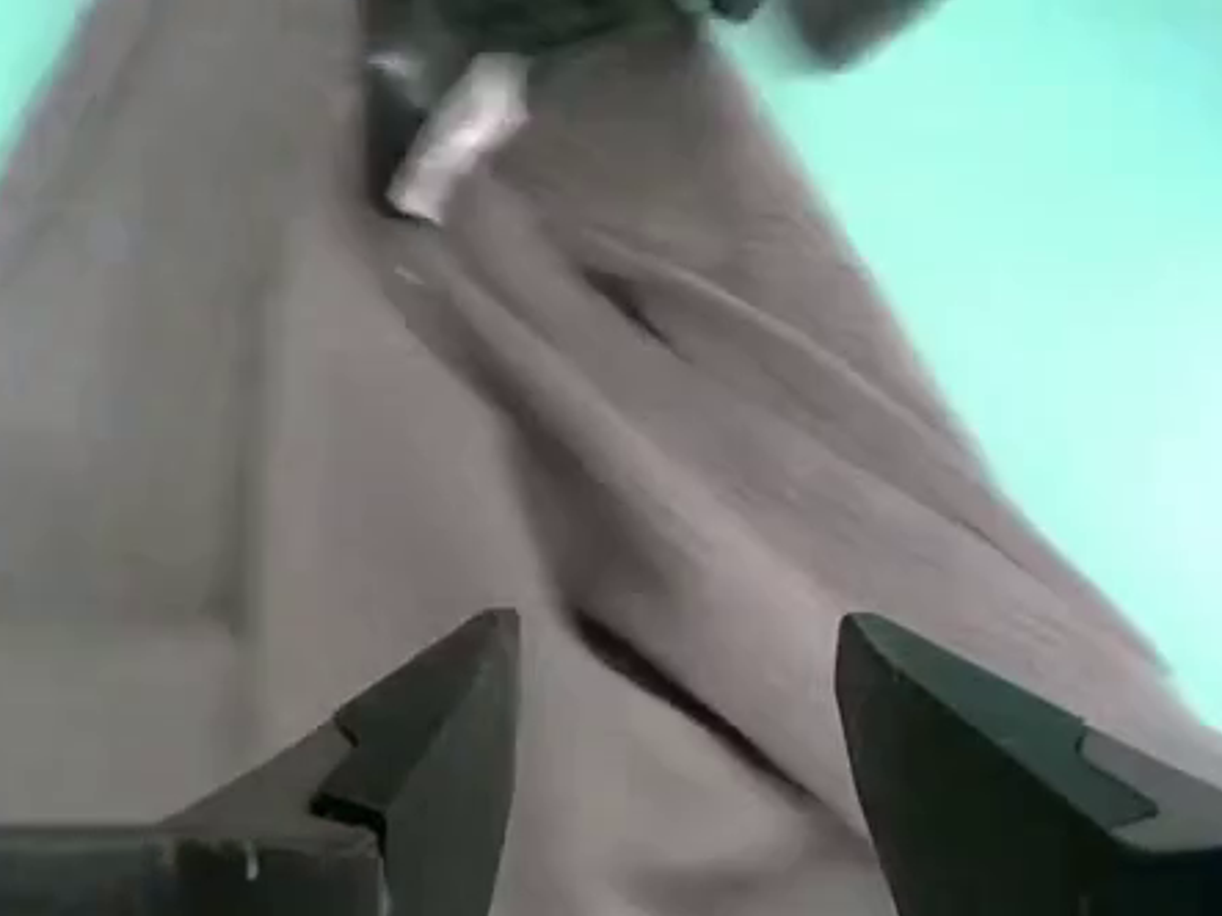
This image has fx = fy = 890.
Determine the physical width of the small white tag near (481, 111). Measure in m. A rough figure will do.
Around 0.02 m.
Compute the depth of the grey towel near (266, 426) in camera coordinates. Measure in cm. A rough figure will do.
Around 23 cm.
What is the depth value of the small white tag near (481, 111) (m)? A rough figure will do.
Around 0.25 m.
